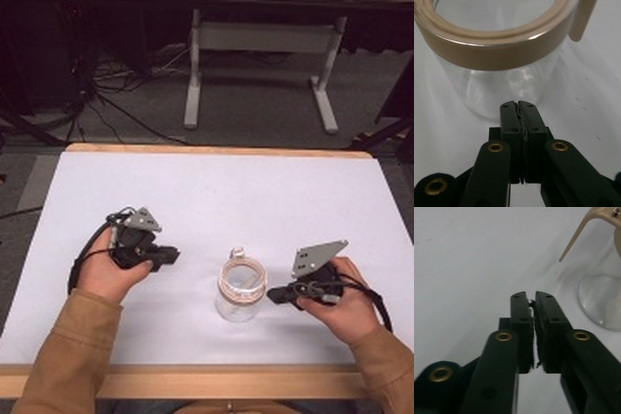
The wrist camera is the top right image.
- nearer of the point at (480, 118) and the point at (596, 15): The point at (480, 118).
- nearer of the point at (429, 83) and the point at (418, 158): The point at (418, 158).
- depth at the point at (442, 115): 155 mm.
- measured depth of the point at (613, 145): 152 mm.
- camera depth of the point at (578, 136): 154 mm.
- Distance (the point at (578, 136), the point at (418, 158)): 127 mm.
